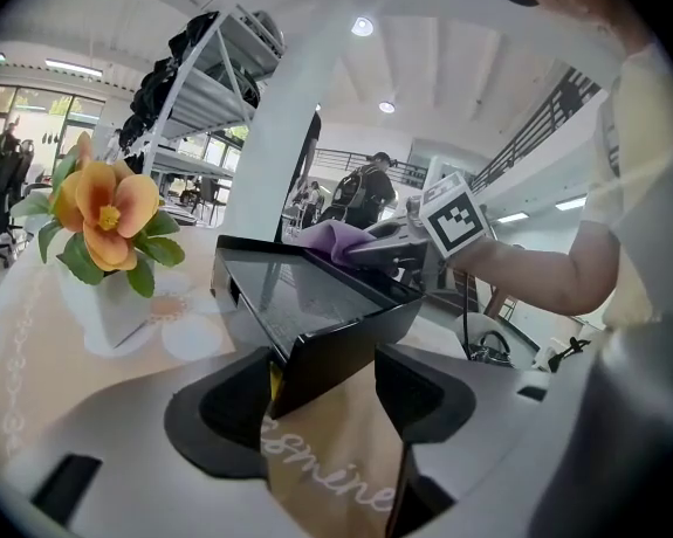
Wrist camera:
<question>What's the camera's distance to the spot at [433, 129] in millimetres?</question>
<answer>3407 mm.</answer>
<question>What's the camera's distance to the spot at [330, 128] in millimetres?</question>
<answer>4108 mm.</answer>
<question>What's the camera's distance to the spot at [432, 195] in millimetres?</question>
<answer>194 mm.</answer>
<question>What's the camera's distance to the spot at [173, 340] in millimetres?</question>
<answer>119 mm.</answer>
